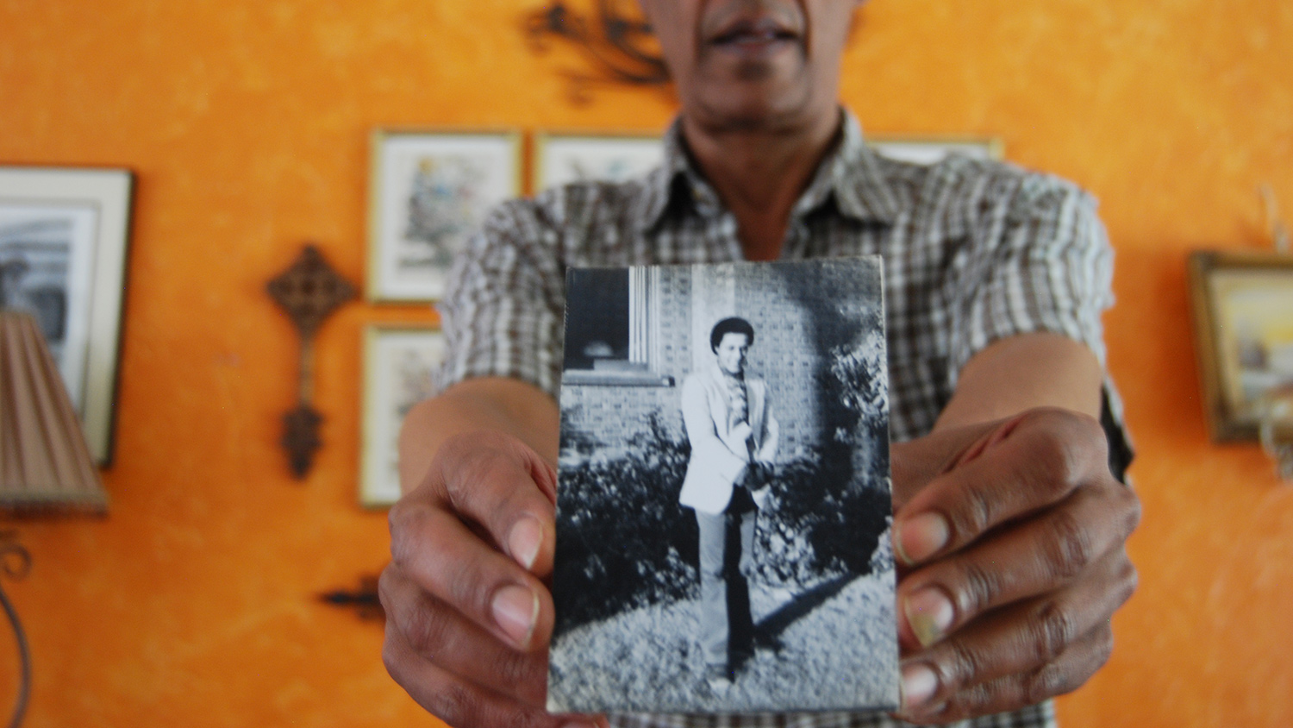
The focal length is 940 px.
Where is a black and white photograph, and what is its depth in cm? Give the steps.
Pixel: (723, 492)
Edge pixels: (719, 710), (731, 264)
Size in pixels = √((731 − 719)² + (710 − 264)²) = 446 px
True size ≈ 11.6 cm
Distance = focal length × true size / size in pixels = 940 × 11.6 / 446 = 24.4 cm
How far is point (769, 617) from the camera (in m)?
0.241
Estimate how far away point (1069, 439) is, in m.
0.259
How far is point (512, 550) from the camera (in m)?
0.251
